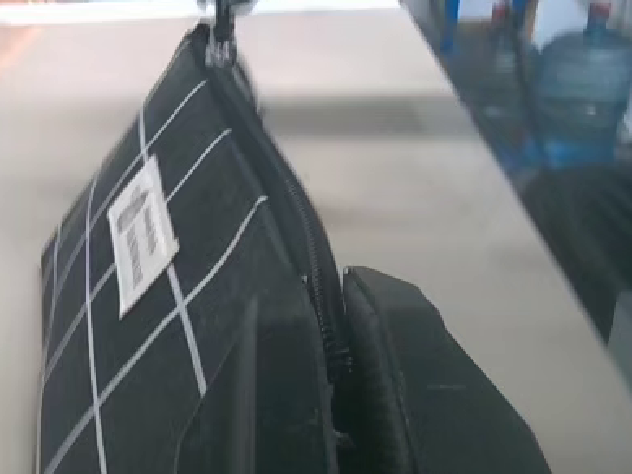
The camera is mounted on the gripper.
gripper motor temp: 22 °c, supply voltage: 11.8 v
Estimate the real-world distance between pixel [444, 236] and pixel [608, 414]. Reply in plain English. Measured in 3D, the distance from pixel [444, 236] to pixel [608, 414] is 113 millimeters.
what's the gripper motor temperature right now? 22 °c
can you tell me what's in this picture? a dark zippered pouch with a white grid pattern and a white label sits on a pale table, with dark gripper fingers at its zipper edge and a big bluish water bottle blurred in the background.
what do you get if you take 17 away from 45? 45 minus 17 is 28.
If I'm looking through this camera, how far away is the pouch at [142, 346]? Reply in plain English. The pouch at [142, 346] is at a depth of 158 millimeters.
Estimate depth: pixel [444, 236]. Reply in plain English. In this image, the depth of pixel [444, 236] is roughly 303 millimeters.
